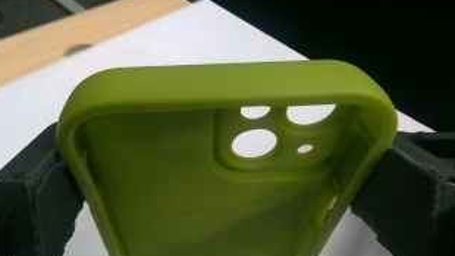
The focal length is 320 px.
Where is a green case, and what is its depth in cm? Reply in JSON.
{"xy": [217, 219], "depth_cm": 10.0}
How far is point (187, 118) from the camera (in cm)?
7.5
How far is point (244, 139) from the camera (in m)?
0.352
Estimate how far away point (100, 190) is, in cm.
8.5
